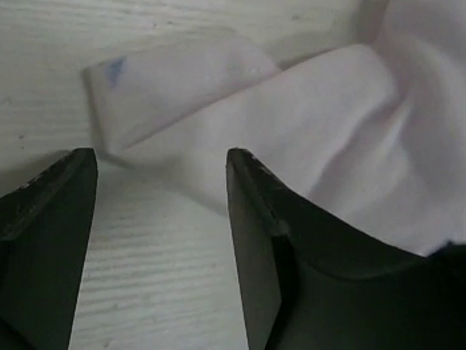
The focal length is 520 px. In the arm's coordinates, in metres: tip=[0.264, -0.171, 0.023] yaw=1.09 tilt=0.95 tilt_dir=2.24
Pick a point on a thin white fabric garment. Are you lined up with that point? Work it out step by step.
Thin white fabric garment: pixel (460, 128)
Spot straight below the gripper: (136, 155)
Gap right in the picture ≈ 0.109 m
Gap up in the picture ≈ 0.006 m
Picture right, in the arm's axes = (cos(yaw), sin(yaw)) = (cos(1.09), sin(1.09)) = (0.462, 0.887)
Picture up, in the arm's axes = (-sin(yaw), cos(yaw)) = (-0.887, 0.462)
Move = gap right × picture right + gap up × picture up = 0.109 × (0.462, 0.887) + 0.006 × (-0.887, 0.462) = (0.045, 0.099) m
Target = tip + move = (0.264, -0.171) + (0.045, 0.099) = (0.309, -0.072) m
Distance to move = √(0.045² + 0.099²) = 0.109 m
Lined up (within 0.02 m)? 0.109 ≥ 0.02, so no
